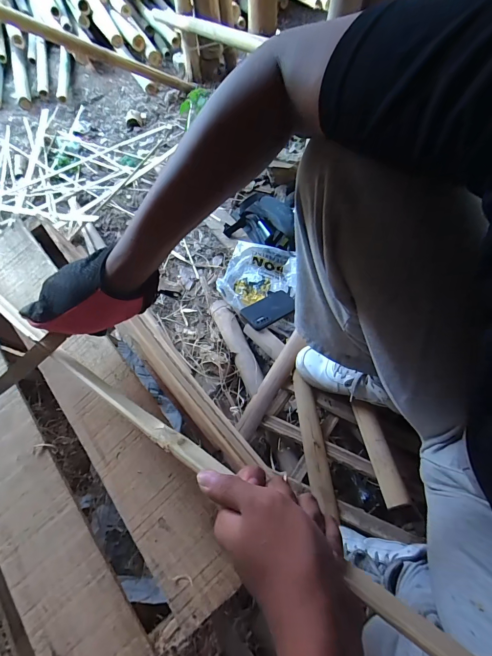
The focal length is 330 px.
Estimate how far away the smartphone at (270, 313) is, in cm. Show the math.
Edge pixels: (246, 323), (292, 297)
Real size parallel to the image plane ≈ 14.0 cm
Apparent size = √((292 - 246)² + (323 - 297)²) = 53 px
Depth = focal length · real size / apparent size = 330 · 14.0 / 53 = 87.2 cm
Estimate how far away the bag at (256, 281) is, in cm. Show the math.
Edge pixels: (215, 282), (296, 282)
Real size parallel to the image plane ≈ 22.6 cm
Apparent size = 296 - 215 = 81 px
Depth = focal length · real size / apparent size = 330 · 22.6 / 81 = 92.1 cm
